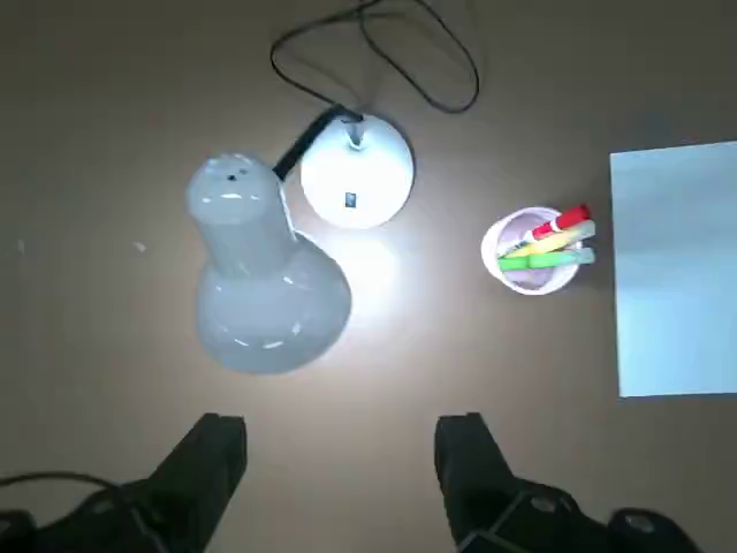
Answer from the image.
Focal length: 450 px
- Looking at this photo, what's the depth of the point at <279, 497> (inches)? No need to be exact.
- 24 inches
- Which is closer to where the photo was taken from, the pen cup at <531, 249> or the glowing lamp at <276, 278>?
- The glowing lamp
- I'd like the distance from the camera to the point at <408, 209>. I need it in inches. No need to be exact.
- 22 inches
